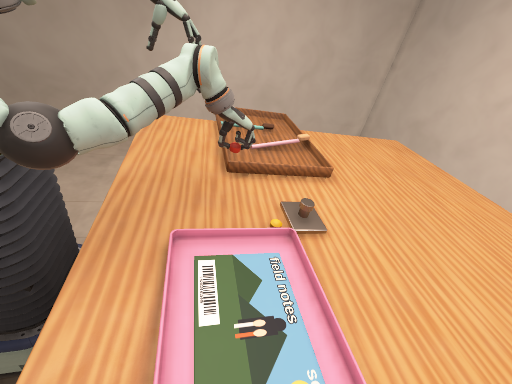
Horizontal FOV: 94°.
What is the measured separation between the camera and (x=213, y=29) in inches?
87.44

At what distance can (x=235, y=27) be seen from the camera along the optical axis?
7.370ft

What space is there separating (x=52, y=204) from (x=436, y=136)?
281.4cm

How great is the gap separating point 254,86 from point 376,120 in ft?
5.185

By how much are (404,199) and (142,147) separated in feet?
2.849

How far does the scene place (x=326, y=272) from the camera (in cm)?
48.0

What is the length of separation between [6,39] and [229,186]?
8.848ft

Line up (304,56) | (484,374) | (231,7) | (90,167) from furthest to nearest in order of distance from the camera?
(304,56) → (231,7) → (90,167) → (484,374)

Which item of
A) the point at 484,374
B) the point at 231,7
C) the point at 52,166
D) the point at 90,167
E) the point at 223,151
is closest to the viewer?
the point at 52,166

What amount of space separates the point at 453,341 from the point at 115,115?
662 mm

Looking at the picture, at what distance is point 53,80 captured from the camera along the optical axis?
220.4cm

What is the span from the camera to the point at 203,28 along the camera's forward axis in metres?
2.201

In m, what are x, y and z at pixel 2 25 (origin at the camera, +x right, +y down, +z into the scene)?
(-2.047, -1.345, 1.923)

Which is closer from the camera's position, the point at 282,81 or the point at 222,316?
the point at 222,316

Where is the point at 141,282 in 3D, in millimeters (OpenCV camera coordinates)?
(-188, 149, 391)

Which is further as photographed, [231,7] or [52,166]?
[231,7]

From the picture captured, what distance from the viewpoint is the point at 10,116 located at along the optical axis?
287mm

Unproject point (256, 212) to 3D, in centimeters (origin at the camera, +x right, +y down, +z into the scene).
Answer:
(0.1, 5.1, 59.4)

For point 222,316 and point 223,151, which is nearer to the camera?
point 222,316

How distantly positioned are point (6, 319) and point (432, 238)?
1.211m

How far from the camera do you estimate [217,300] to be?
382 millimetres

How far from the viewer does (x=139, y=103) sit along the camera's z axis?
37.0 cm

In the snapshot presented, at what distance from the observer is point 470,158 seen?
1957 mm
